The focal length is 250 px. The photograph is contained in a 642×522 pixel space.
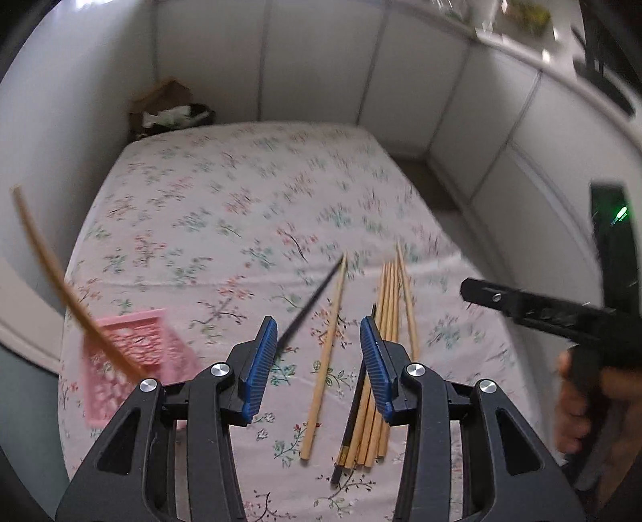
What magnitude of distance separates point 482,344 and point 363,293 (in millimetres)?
177

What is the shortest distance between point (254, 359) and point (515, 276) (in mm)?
909

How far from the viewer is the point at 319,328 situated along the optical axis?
9.95 inches

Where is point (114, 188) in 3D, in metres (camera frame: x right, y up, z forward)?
(-0.364, 0.132, 0.308)

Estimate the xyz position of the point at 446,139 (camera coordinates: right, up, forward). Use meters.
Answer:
(0.571, 0.562, 0.920)

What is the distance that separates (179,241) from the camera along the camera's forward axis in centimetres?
28.3

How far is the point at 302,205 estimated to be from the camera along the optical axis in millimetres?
350

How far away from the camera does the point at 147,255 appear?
0.858 feet

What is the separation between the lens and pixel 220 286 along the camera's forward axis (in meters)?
0.260

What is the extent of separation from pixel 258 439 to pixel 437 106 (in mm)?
1230

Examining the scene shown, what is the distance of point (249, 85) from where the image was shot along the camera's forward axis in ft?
2.281

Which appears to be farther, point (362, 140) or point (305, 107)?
point (305, 107)

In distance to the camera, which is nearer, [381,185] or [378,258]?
[378,258]

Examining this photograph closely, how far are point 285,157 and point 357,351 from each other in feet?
1.127

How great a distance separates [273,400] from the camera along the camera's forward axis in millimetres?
202

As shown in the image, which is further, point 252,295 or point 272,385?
point 252,295

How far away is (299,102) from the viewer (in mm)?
795

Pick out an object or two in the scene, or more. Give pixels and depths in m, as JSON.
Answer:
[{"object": "black chopstick", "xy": [307, 308], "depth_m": 0.264}, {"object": "floral cloth", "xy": [241, 181], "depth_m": 0.363}, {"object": "cardboard box", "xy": [169, 100], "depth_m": 0.530}, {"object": "single wooden chopstick", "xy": [325, 357], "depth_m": 0.231}, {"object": "pink basket", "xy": [148, 338], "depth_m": 0.137}]
